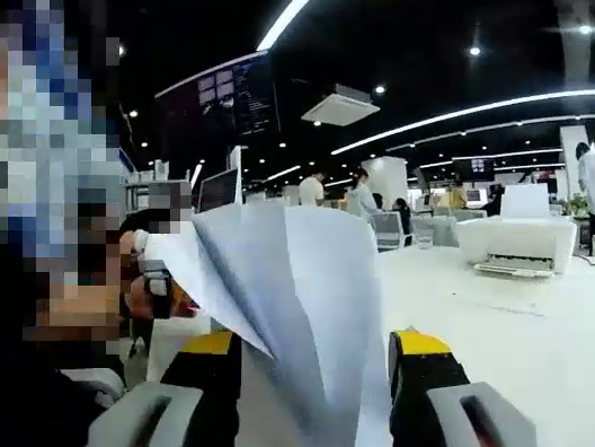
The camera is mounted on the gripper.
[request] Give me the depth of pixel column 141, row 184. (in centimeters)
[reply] Roughly 410.9 cm.
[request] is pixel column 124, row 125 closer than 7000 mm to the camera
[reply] Yes.
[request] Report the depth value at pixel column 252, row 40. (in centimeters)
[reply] Roughly 204.3 cm.
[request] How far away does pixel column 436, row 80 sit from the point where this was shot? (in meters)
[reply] Roughly 2.594 m.
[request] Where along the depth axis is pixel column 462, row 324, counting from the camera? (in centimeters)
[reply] Roughly 30.2 cm.
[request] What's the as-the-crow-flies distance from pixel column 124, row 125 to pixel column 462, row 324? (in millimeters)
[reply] Roughly 4737 mm.
